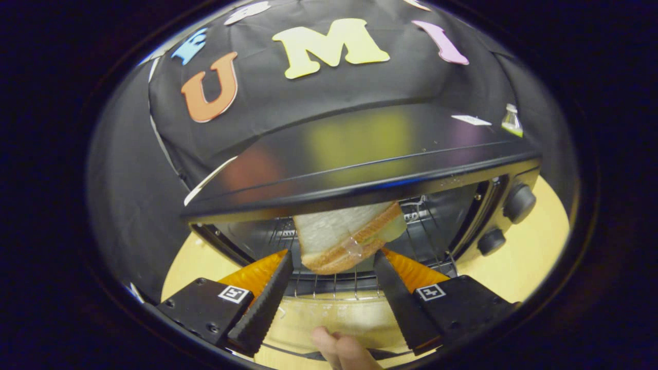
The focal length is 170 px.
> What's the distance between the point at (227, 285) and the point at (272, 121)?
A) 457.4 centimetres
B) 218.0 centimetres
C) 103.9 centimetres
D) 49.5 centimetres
D
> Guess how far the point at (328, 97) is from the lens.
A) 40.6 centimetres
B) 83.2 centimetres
A
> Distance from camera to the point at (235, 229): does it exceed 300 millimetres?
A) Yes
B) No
B
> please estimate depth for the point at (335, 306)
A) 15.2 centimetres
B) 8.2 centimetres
A
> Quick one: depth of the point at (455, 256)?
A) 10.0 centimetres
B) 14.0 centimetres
B
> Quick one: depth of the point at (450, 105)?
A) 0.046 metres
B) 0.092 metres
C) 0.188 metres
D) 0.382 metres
D
